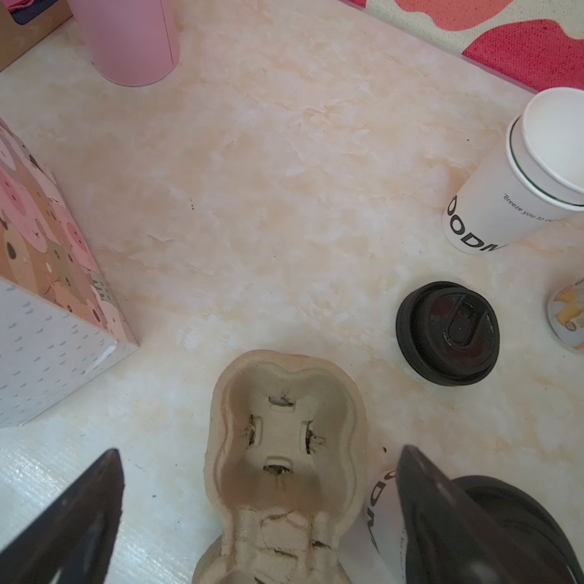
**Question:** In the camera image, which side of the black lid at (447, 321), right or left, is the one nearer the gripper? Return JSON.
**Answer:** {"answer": "left"}

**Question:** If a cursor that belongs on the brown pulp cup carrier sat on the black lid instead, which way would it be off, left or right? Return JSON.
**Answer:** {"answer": "right"}

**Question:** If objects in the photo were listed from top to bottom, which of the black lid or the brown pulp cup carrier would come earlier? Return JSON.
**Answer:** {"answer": "the black lid"}

